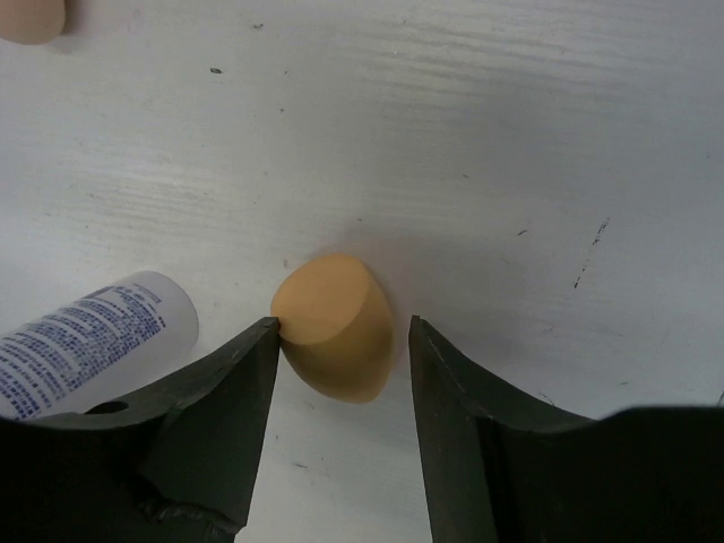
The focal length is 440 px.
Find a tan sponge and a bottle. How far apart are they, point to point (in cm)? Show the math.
Tan sponge: pixel (339, 339), depth ≈ 14.1 cm
Bottle: pixel (91, 339), depth ≈ 15.3 cm
Offset in the image plane ≈ 8.8 cm
Depth offset = 15.3 - 14.1 = 1.2 cm
Distance = sqrt(offset in the image plane^2 + depth offset^2) = sqrt(8.8^2 + 1.2^2) = 8.9 cm
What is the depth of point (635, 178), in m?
0.132
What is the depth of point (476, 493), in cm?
6.3
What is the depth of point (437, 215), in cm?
15.2
